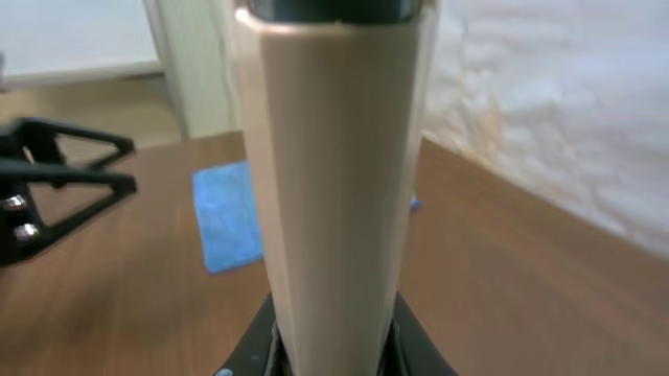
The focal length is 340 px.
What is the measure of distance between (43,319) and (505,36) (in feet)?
2.341

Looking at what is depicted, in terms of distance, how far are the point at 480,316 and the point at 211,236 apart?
1.146 ft

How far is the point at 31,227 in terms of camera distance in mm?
222

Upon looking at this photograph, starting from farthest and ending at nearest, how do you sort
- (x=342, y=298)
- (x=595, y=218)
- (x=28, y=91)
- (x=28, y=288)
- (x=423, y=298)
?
(x=28, y=91), (x=595, y=218), (x=28, y=288), (x=423, y=298), (x=342, y=298)

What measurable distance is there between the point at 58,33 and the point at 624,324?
152.2cm

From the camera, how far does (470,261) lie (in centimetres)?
41.1

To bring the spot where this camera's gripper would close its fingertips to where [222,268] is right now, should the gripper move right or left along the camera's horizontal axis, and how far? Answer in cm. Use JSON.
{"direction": "left", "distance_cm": 13.5}

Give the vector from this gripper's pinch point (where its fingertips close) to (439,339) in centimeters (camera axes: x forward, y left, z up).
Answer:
(22.3, -10.1, -11.1)

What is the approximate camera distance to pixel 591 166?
45.3 centimetres

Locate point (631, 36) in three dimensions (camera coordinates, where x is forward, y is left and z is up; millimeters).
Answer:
(387, -341, 176)

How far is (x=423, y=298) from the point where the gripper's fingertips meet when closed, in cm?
29.8

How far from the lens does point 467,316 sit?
1.127 feet

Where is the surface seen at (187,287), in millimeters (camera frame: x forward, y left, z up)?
(397, 168, -113)

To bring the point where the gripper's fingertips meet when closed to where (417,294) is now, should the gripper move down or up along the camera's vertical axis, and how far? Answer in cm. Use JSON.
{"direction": "down", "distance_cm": 8.3}

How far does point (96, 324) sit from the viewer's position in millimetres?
357

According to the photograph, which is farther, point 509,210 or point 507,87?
point 507,87

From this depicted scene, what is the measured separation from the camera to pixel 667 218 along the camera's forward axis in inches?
15.35

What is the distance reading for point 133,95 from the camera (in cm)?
126.3

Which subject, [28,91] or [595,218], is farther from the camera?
[28,91]

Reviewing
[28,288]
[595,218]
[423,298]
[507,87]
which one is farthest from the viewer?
[507,87]

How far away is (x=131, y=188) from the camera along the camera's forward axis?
0.827 ft

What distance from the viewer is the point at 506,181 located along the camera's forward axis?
0.571 metres

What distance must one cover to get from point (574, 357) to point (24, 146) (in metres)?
0.494

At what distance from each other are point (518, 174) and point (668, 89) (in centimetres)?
21.6

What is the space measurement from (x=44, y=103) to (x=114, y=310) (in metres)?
1.183

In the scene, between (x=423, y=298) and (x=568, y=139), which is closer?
(x=423, y=298)

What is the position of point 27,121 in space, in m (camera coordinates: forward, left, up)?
(0.284, 0.255, 0.057)
